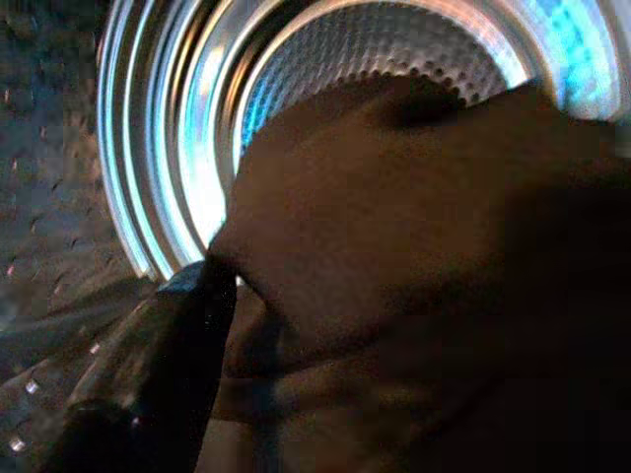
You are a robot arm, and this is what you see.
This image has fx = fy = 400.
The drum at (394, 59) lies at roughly 41.5 cm from the camera.
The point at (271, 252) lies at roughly 8.4 cm from the camera.
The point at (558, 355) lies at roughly 7.5 cm from the camera.
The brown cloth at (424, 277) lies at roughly 7.5 cm from the camera.
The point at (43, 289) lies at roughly 34.7 cm from the camera.
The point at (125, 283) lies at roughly 43.4 cm from the camera.
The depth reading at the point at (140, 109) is 45.1 cm.
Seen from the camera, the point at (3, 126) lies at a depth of 33.7 cm.
